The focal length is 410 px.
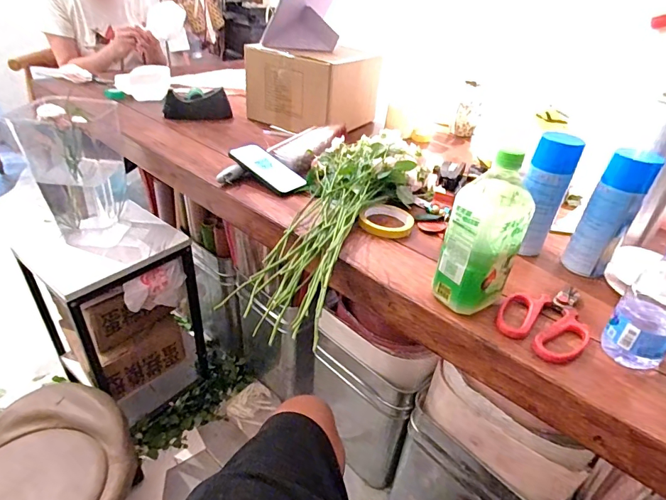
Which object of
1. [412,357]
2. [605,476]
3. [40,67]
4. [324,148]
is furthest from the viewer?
[40,67]

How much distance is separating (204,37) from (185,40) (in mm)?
101

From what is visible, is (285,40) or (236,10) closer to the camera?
(285,40)

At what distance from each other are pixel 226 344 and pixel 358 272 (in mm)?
989

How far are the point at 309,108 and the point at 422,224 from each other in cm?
49.9

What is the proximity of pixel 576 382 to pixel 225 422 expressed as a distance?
101.0 centimetres

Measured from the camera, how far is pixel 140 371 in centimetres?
109.7

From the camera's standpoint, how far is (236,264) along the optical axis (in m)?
1.118

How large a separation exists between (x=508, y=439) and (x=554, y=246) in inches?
13.20

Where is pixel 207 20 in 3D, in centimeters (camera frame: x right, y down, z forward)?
(-65.8, -120.6, 215.9)

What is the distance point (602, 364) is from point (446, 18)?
4.689 feet

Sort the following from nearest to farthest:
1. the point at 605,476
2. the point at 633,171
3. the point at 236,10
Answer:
the point at 633,171, the point at 605,476, the point at 236,10

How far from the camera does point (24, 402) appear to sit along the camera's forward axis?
95.4 centimetres

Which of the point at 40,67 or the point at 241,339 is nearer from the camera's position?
the point at 241,339

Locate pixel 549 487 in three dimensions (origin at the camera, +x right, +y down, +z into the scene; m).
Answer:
(0.360, 0.395, 0.683)

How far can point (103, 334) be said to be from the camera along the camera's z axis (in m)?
1.017

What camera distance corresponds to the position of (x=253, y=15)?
91.23 inches

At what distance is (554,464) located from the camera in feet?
2.187

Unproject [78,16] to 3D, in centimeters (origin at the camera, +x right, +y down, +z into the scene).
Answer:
(-97.5, -89.3, 157.5)

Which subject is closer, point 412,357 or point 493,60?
point 412,357

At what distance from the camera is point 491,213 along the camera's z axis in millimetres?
472

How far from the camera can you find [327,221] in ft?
2.233

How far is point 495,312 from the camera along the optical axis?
0.564 m
